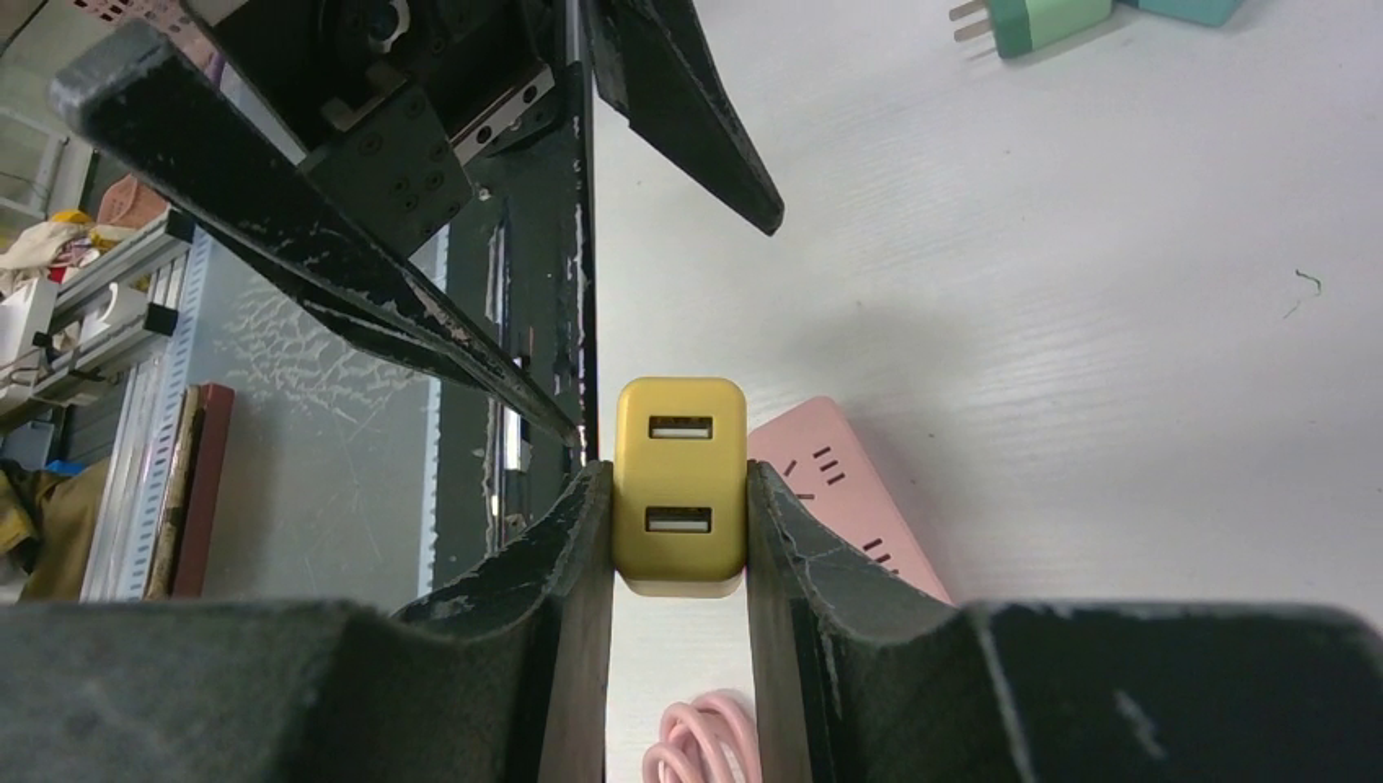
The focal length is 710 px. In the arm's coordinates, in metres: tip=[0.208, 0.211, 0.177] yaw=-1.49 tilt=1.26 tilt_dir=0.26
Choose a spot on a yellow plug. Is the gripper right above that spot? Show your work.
Yellow plug: at (679, 534)
Where the gripper would land: (680, 473)
Error right in the image ≈ 0.008 m
Error up in the image ≈ -0.015 m
Image right, in the arm's axes = (cos(yaw), sin(yaw)) = (cos(-1.49), sin(-1.49)) = (0.081, -0.997)
Image up, in the arm's axes = (-sin(yaw), cos(yaw)) = (0.997, 0.081)
Move = error right × image right + error up × image up = 0.008 × (0.081, -0.997) + (-0.015) × (0.997, 0.081) = (-0.014, -0.009) m
Goal = tip + move = (0.208, 0.211) + (-0.014, -0.009) = (0.194, 0.202) m
Distance to move = √((-0.014)² + (-0.009)²) = 0.017 m
Lined up (within 0.02 m)? 0.017 < 0.02, so yes
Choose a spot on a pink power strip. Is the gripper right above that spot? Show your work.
Pink power strip: at (804, 441)
Where the gripper would land: (680, 473)
Error right in the image ≈ -0.022 m (measured parallel to the ground, though from here the point appears right of the landing spot)
Error up in the image ≈ 0.042 m
Image right, in the arm's axes = (cos(yaw), sin(yaw)) = (cos(-1.49), sin(-1.49)) = (0.081, -0.997)
Image up, in the arm's axes = (-sin(yaw), cos(yaw)) = (0.997, 0.081)
Move = error right × image right + error up × image up = -0.022 × (0.081, -0.997) + 0.042 × (0.997, 0.081) = (0.040, 0.025) m
Goal = tip + move = (0.208, 0.211) + (0.040, 0.025) = (0.248, 0.236) m
Distance to move = √(0.040² + 0.025²) = 0.047 m
Lined up (within 0.02 m)? 0.047 ≥ 0.02, so no
